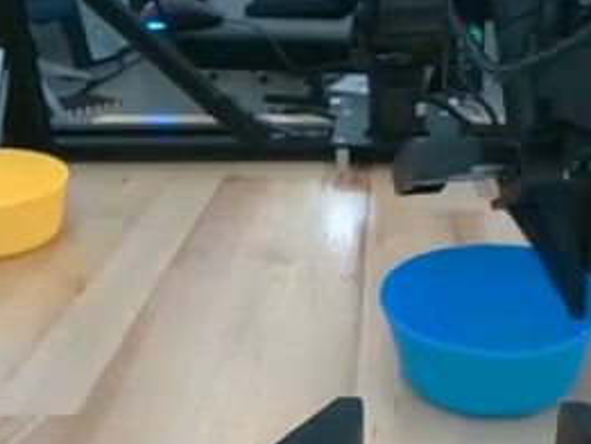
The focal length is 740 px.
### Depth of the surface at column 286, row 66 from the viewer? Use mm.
Roughly 1116 mm.

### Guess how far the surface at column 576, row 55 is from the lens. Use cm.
The camera is 33 cm from the surface at column 576, row 55.

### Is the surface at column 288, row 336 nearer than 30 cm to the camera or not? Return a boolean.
False

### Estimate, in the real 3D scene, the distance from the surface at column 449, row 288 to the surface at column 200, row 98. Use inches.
I get 16 in.

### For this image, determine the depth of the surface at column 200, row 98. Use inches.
Estimated at 29 in.

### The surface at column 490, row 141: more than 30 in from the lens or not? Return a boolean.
False

